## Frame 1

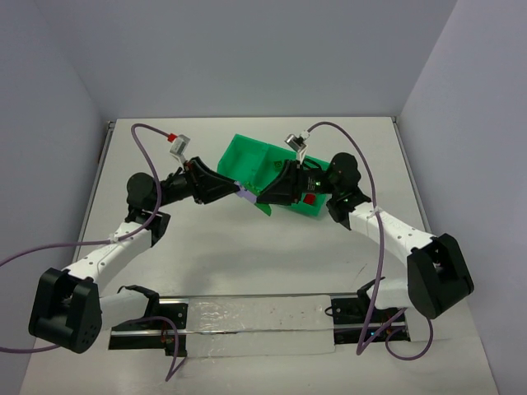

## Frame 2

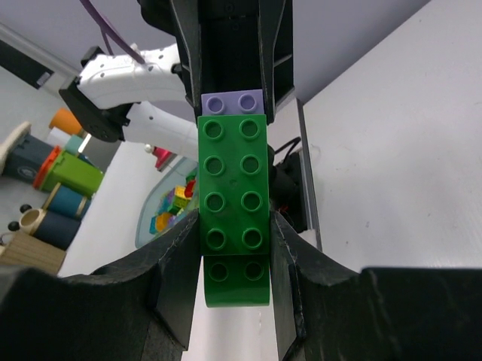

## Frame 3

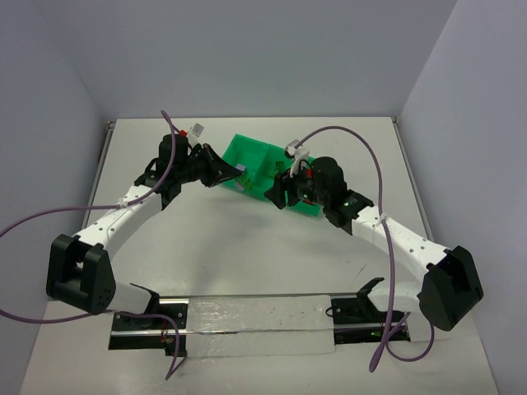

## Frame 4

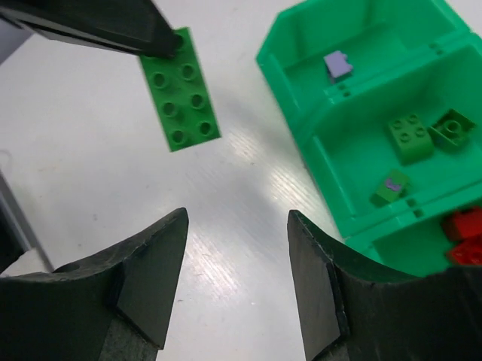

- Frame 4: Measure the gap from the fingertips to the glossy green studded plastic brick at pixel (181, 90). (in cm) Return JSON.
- {"result_cm": 7.4}
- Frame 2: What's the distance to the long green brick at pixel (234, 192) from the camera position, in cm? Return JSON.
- {"result_cm": 12.6}
